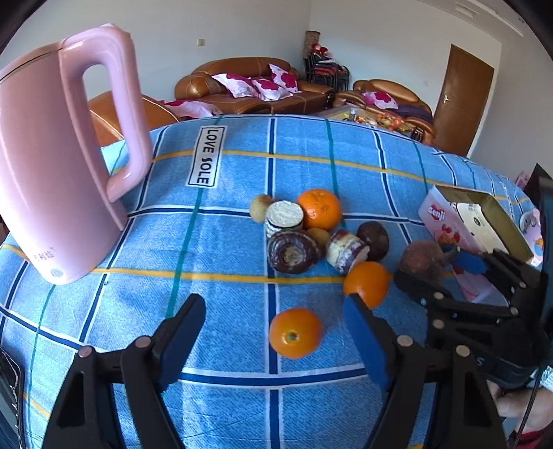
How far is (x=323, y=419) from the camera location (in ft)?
0.320

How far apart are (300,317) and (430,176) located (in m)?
0.313

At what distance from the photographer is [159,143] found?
0.847ft

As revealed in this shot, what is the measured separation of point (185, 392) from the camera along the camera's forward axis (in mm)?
103

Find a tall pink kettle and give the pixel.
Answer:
(60, 165)

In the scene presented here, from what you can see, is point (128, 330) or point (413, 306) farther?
point (413, 306)

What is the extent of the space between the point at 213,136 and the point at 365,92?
3645mm

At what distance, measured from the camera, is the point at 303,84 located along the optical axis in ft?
9.191

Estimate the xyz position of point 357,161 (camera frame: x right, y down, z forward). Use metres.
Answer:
(0.108, -0.086, 0.277)

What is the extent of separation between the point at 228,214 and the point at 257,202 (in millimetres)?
35

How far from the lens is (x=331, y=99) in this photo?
9.602ft

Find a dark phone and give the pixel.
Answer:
[6, 382]

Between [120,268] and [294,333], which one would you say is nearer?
[294,333]

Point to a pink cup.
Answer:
[531,223]

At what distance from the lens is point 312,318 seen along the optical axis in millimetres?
123

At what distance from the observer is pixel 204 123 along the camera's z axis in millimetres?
272

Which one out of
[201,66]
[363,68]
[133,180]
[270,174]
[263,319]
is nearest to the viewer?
[263,319]

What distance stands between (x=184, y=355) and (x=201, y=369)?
0.192 ft

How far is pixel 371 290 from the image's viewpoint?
0.143 metres

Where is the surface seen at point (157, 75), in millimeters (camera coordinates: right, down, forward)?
(-1156, -1492, 1577)
